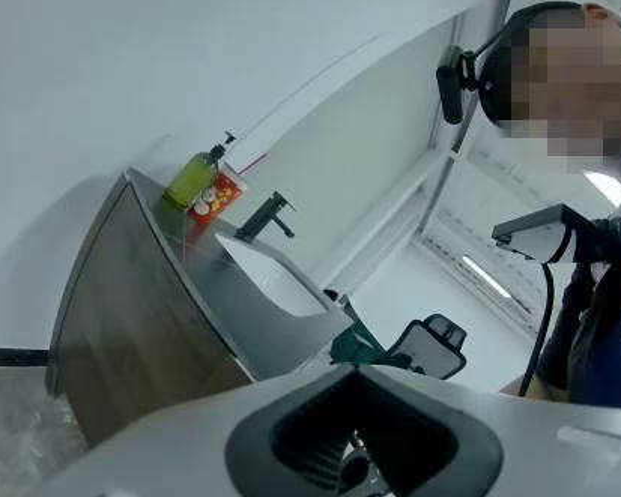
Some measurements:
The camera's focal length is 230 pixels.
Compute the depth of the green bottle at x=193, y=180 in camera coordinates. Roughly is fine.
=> From where the picture was taken, the green bottle at x=193, y=180 is about 0.4 m away.
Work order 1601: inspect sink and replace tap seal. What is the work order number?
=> The work order number is 1601.
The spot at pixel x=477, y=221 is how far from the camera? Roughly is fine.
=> The distance between the lens and the spot at pixel x=477, y=221 is 2.9 m.
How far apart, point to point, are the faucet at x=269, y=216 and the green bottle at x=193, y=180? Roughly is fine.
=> From the faucet at x=269, y=216 to the green bottle at x=193, y=180 it is 0.3 m.
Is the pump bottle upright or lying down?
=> The pump bottle is standing upright.
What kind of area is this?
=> An indoor sink area
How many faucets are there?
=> There is one faucet.
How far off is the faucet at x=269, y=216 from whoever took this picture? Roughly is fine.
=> The faucet at x=269, y=216 lies at roughly 0.7 m from the camera.
